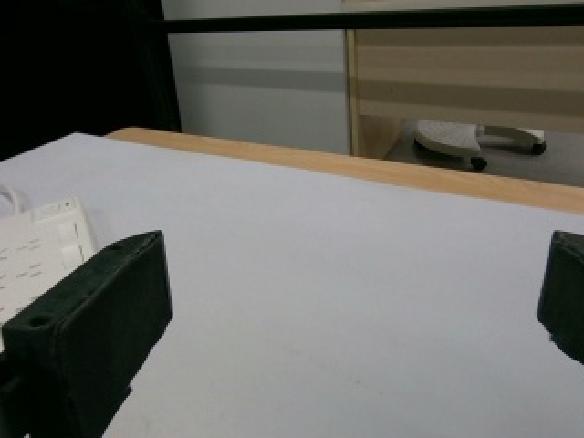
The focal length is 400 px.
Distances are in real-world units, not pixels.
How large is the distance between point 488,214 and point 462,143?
1515 millimetres

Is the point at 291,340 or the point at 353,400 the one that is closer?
the point at 353,400

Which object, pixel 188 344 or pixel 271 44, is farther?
pixel 271 44

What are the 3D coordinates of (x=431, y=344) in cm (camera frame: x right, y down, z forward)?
(8.6, 7.7, 23.8)

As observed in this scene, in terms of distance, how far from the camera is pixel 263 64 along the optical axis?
158.3cm

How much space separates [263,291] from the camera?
11.75 inches

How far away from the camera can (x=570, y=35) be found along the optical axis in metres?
1.083

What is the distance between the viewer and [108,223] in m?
0.415

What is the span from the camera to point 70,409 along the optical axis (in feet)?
0.210

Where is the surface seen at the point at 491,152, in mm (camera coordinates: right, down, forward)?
(948, -316, 1818)

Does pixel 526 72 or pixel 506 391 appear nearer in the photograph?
pixel 506 391

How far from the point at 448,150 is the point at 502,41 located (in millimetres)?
607

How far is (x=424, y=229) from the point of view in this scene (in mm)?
341

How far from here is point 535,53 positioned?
1146 mm

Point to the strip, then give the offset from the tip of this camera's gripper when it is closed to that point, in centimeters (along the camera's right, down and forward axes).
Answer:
[22, 265], offset (-22.6, 3.0, 21.1)

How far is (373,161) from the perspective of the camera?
517mm

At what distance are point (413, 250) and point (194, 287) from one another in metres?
0.176
